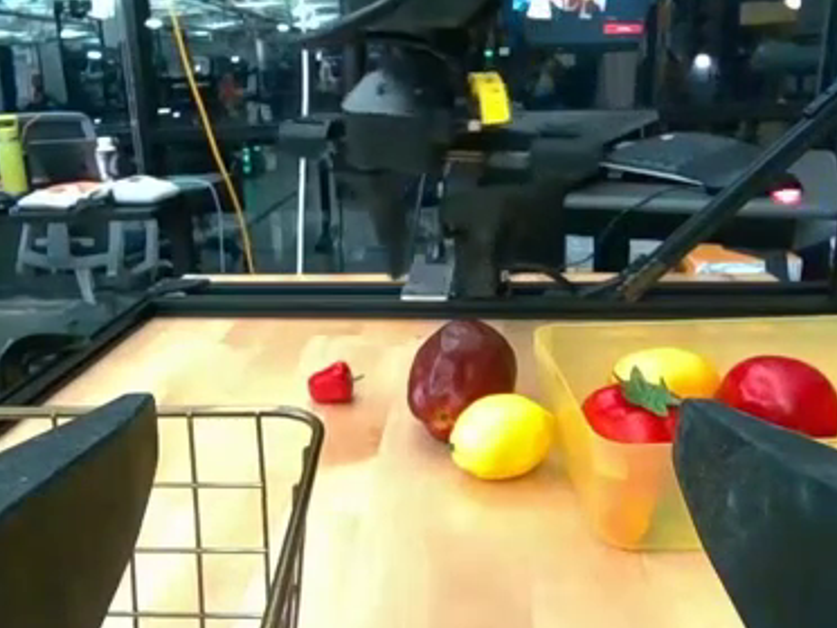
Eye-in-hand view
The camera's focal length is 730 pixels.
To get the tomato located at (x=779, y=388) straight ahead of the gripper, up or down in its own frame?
down
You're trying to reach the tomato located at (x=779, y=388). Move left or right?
right
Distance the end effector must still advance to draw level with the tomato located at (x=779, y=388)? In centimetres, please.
27.9
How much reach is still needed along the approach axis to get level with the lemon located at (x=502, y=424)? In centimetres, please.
30.0
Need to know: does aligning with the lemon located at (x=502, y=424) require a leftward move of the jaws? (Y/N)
N
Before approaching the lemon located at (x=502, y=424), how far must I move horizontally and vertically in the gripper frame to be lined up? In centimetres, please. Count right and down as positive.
[7.8, 17.1]
